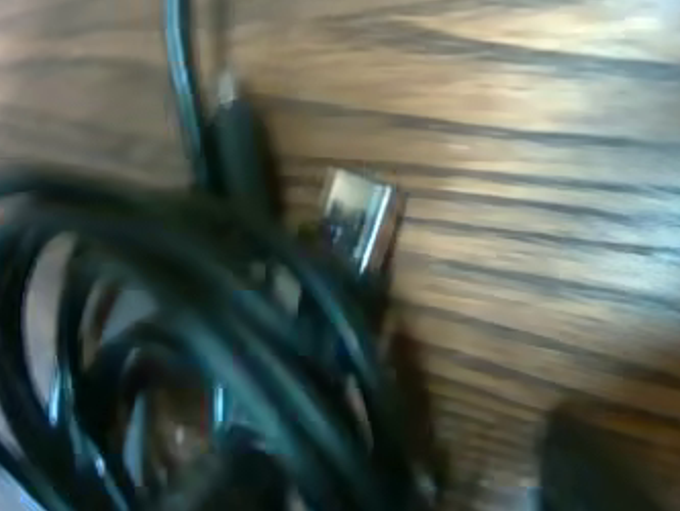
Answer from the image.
fingertip aim correction toward the silvery plug at column 358, row 221	Left: 1.1 cm and up: 2.1 cm.
finger-to-coil at column 125, row 342 gap	7.3 cm.
the silvery plug at column 358, row 221 forward offset from the jaw tips along the gripper's axis	2.9 cm.
